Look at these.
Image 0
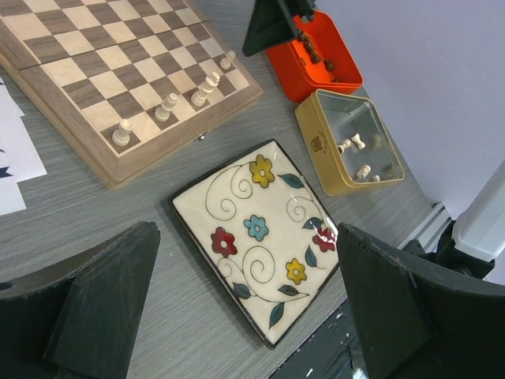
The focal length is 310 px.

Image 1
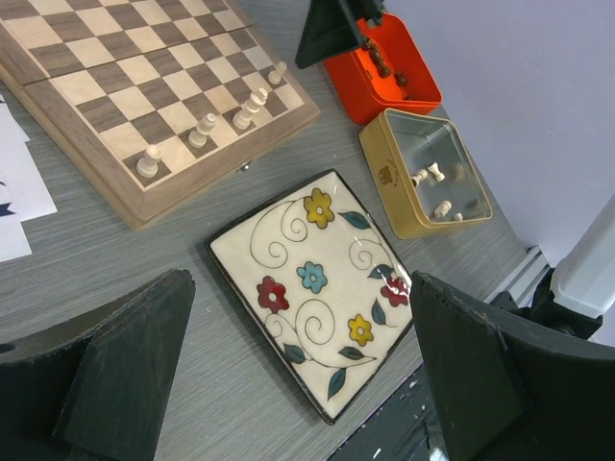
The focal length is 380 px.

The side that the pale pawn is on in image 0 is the left.
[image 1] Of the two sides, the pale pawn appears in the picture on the left.
